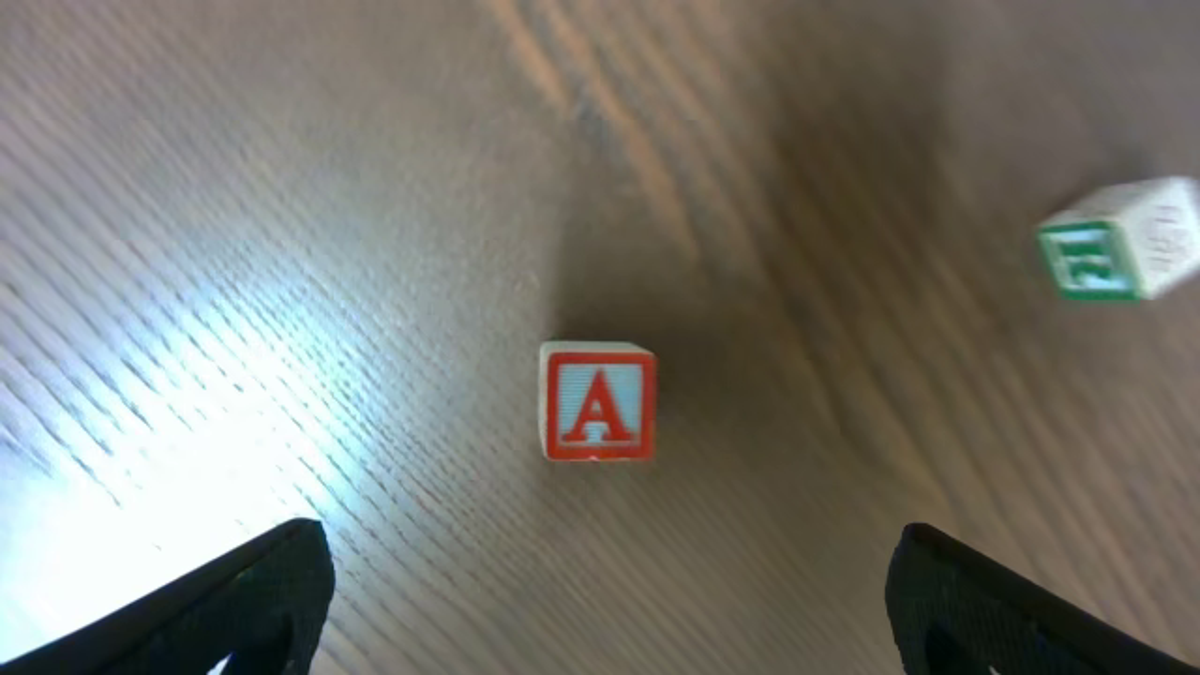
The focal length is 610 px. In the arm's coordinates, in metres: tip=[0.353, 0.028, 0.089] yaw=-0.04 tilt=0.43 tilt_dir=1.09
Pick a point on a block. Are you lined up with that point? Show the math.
Block: pixel (597, 383)
Spot straight below the gripper: (551, 444)
Gap right in the picture ≈ 0.012 m
Gap up in the picture ≈ 0.017 m
Picture right, in the arm's axes = (cos(yaw), sin(yaw)) = (cos(-0.04), sin(-0.04)) = (0.999, -0.040)
Picture up, in the arm's axes = (-sin(yaw), cos(yaw)) = (0.040, 0.999)
Move = gap right · picture right + gap up · picture up = 0.012 · (0.999, -0.040) + 0.017 · (0.040, 0.999) = (0.013, 0.017) m
Goal = tip + move = (0.353, 0.028) + (0.013, 0.017) = (0.366, 0.045) m
Distance to move = √(0.013² + 0.017²) = 0.021 m
Lined up (within 0.02 m)? 0.021 ≥ 0.02, so no
